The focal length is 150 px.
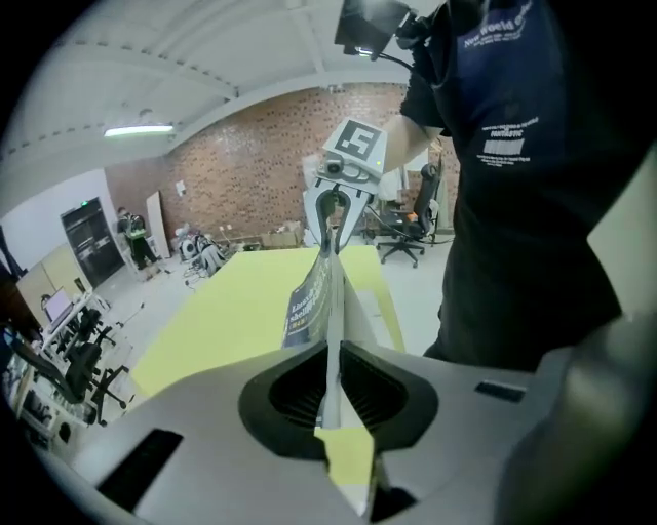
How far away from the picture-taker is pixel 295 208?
8.774ft

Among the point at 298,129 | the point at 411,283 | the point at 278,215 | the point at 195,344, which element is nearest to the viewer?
the point at 195,344

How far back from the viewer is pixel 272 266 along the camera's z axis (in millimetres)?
550

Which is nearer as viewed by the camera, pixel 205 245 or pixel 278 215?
pixel 205 245

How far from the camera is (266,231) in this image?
2976mm

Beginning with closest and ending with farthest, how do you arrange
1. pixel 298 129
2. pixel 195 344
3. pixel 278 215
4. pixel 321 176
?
pixel 321 176, pixel 195 344, pixel 298 129, pixel 278 215

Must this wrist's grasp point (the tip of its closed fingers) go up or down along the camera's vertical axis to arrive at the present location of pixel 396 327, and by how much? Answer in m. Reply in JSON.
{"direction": "down", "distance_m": 0.080}

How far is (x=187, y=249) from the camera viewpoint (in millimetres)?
2723

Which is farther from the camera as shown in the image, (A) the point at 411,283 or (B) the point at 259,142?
(B) the point at 259,142

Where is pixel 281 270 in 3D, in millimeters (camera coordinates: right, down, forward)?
(-174, 21, 522)

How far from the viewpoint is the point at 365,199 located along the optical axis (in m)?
0.22

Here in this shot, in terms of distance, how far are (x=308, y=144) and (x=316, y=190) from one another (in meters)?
2.58

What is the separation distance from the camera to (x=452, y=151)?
1801 mm

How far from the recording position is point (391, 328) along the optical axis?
0.30m

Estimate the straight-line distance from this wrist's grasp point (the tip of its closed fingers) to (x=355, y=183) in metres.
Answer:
0.21

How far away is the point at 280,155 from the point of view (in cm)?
218.8

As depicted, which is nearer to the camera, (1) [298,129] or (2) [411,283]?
(2) [411,283]

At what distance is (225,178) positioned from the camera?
8.022 feet

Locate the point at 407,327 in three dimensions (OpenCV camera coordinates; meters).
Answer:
(0.647, 0.550, 1.217)

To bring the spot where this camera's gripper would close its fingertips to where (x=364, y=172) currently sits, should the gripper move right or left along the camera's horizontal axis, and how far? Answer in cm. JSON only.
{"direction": "right", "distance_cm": 4.0}

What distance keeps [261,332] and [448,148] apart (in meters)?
3.21

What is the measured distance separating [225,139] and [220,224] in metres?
1.75

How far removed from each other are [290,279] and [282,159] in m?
2.59

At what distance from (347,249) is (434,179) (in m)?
1.59

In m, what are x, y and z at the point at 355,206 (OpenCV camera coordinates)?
(0.034, -0.085, 0.218)

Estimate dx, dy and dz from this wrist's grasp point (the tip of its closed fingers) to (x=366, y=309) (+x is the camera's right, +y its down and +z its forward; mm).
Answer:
(73, 52, 240)

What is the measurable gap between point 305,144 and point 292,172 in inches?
20.23
